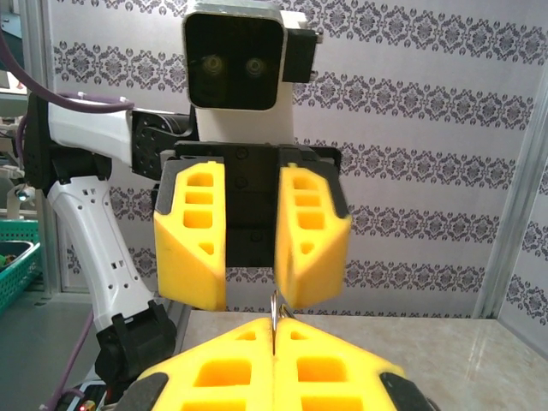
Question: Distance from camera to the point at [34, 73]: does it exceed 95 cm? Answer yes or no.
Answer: No

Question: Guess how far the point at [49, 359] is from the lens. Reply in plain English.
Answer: Roughly 52.8 cm.

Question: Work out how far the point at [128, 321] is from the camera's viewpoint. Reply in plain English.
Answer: It's roughly 41.1 cm from the lens.

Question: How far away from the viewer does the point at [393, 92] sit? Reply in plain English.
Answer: Approximately 69.9 cm.

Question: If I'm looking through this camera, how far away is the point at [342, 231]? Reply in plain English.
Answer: 12.5 cm from the camera.

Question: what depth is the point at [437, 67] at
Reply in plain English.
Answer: The camera is 69.5 cm from the point at [437, 67].

